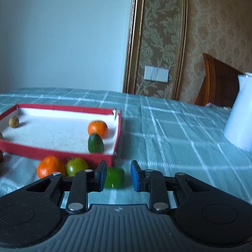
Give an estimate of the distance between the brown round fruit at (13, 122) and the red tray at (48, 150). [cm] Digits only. 18.8
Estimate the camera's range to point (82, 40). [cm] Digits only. 77.5
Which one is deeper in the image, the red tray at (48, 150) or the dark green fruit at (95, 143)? dark green fruit
